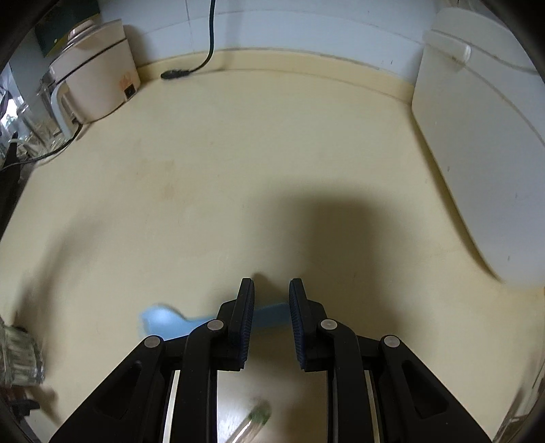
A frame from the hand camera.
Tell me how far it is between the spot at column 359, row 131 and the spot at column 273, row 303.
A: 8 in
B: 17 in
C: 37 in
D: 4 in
A
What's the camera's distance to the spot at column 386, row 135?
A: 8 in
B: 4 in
A
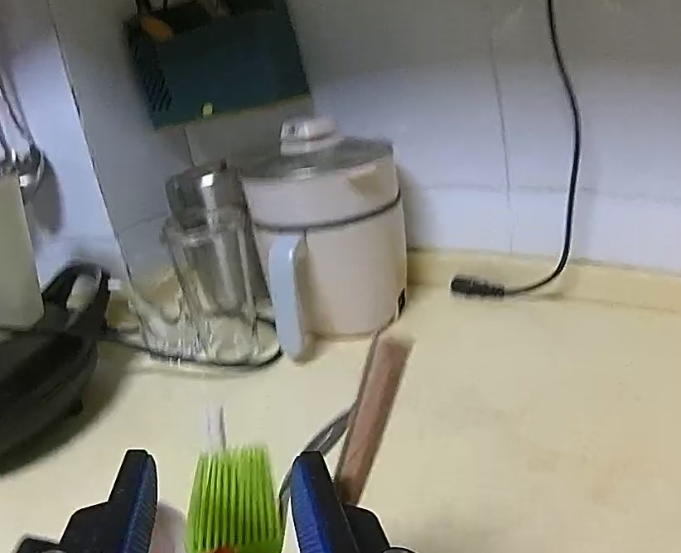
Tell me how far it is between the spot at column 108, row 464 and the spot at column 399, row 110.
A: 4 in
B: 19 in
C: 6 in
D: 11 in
B
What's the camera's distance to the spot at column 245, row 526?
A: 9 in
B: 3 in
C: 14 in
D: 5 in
D
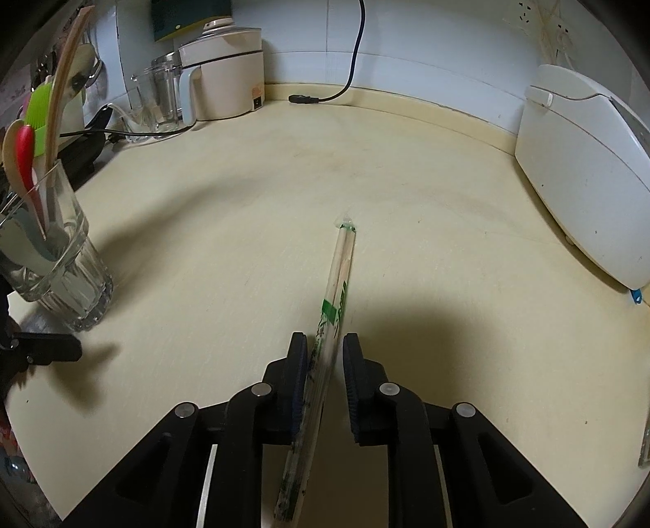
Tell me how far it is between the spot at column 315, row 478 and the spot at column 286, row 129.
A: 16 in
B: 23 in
A
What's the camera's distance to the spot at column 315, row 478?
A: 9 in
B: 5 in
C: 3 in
C
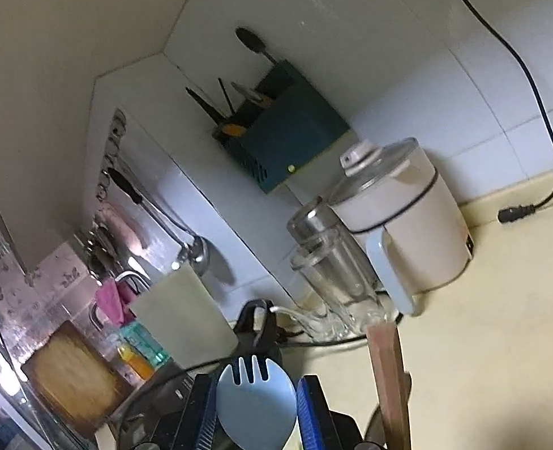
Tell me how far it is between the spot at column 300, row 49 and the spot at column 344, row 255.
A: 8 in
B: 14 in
B
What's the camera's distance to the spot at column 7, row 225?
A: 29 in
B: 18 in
A
